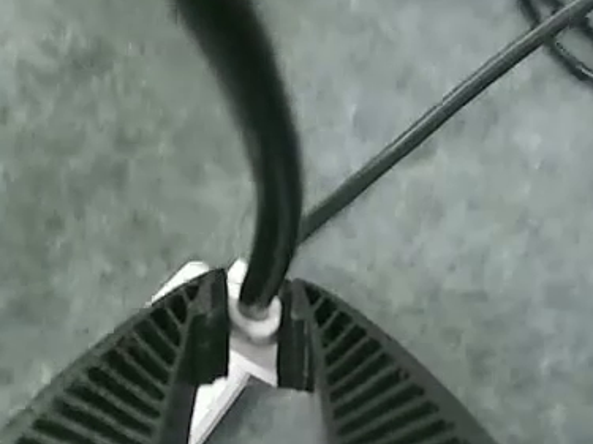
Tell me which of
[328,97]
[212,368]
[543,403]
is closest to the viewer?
[212,368]

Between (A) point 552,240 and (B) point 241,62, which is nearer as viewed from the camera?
(B) point 241,62

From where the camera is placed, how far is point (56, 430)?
3.61 inches

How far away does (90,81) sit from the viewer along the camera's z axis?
210 mm

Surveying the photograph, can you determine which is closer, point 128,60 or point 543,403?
point 543,403

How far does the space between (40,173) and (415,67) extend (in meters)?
0.112

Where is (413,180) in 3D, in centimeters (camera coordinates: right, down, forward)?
(3.3, -1.2, 19.8)

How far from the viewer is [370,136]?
0.663 feet

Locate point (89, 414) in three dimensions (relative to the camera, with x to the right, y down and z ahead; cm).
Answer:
(-2.7, 2.5, 9.4)

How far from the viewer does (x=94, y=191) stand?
20.1 centimetres

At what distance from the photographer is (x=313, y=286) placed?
0.128 m

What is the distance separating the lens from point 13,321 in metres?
0.193

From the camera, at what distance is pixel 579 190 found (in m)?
0.196

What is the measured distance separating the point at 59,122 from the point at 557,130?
143 mm

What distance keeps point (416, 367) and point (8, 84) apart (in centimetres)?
15.9

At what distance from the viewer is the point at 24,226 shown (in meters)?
0.200

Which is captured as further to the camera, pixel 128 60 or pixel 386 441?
pixel 128 60

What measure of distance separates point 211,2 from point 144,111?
0.135 m

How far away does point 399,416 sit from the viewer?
9.6 centimetres

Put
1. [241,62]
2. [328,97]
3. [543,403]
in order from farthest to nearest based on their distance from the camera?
[328,97]
[543,403]
[241,62]

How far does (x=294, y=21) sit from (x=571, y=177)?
9.2cm

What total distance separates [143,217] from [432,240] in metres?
0.080

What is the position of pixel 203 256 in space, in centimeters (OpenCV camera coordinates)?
(-2.5, 0.9, 19.6)
